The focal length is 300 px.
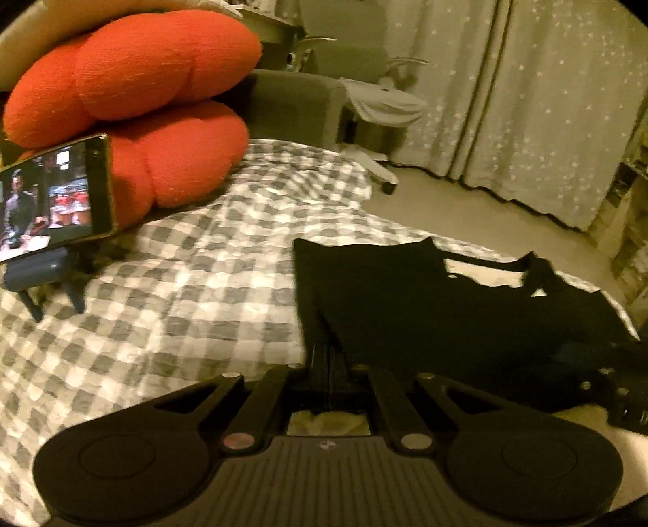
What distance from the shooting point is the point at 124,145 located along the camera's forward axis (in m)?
0.24

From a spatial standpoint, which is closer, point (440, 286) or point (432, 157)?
point (440, 286)

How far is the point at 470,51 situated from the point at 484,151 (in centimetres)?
62.1

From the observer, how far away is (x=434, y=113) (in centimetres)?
147.9

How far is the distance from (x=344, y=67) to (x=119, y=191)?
55.21 inches

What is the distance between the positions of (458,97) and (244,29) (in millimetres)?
1574

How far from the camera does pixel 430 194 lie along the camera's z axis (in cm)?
150.9

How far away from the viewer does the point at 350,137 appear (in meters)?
1.41

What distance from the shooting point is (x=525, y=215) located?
65.00 inches

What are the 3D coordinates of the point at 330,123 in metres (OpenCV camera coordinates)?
(0.007, -0.282, 0.491)

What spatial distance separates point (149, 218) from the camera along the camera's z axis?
11.25 inches

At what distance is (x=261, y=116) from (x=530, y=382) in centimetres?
52.1

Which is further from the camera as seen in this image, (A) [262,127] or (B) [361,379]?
(A) [262,127]

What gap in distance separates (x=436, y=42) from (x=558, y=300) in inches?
65.56

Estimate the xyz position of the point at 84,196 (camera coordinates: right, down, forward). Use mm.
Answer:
(-181, -63, 165)

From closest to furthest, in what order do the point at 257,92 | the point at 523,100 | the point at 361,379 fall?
1. the point at 361,379
2. the point at 257,92
3. the point at 523,100

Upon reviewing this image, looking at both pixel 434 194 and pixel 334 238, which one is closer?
pixel 334 238

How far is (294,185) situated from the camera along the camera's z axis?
1.367ft

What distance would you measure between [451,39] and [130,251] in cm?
182.3

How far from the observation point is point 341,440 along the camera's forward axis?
6.0cm

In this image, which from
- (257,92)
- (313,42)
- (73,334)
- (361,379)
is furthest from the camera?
(313,42)

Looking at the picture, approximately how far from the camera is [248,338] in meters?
0.19

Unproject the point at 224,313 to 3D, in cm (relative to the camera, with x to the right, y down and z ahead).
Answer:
(-7.2, 2.2, 20.4)
